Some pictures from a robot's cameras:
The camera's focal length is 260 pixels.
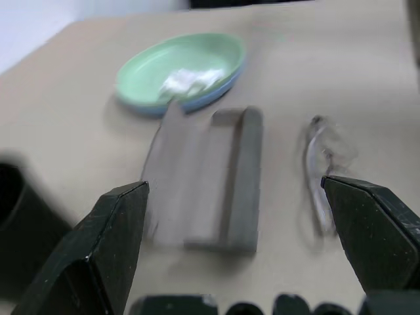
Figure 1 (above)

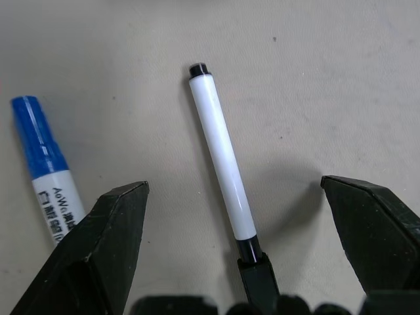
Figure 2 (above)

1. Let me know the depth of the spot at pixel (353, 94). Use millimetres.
110
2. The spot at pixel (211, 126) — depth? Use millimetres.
102
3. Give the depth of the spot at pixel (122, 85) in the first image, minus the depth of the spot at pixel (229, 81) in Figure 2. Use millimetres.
263
